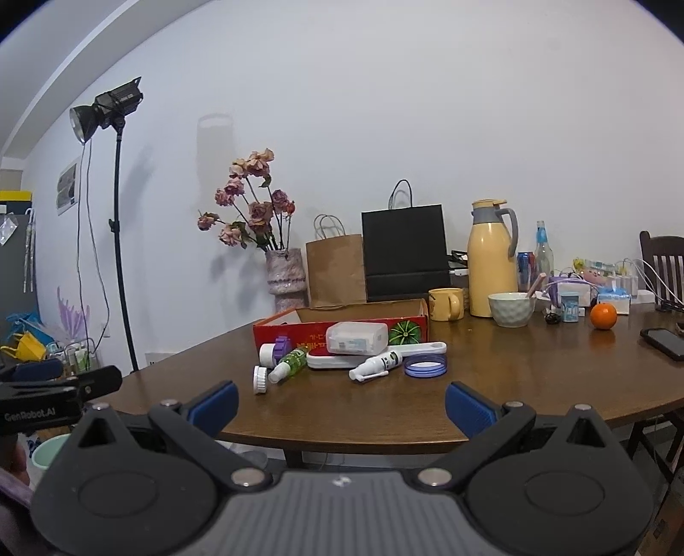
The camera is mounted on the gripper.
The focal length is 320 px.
| the frosted translucent rectangular plastic container @ <357, 338> observed depth | 48.1cm |
| true distance the yellow mug @ <445, 300> to the red cardboard box @ <305, 327> | 40.2cm |
| the frosted translucent rectangular plastic container @ <357, 338> len | 9.7cm |
